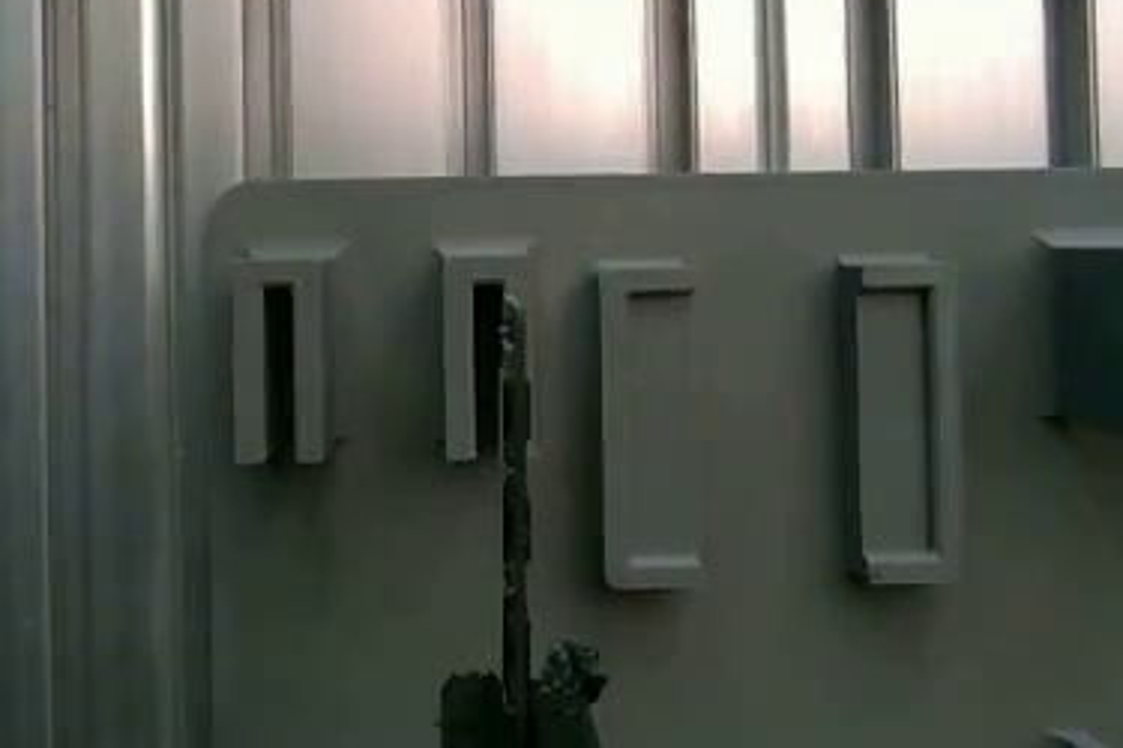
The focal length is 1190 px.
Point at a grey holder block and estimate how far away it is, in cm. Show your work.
Pixel: (893, 297)
Edges: (896, 259), (906, 582)
Apparent size = √((906 − 896)² + (582 − 259)²) = 323 px
Physical size ≈ 5.8 cm
Depth = focal length × physical size ÷ apparent size = 1190 × 5.8 ÷ 323 = 21.4 cm
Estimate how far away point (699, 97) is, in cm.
23.1
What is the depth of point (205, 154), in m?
0.23
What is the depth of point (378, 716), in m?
0.22
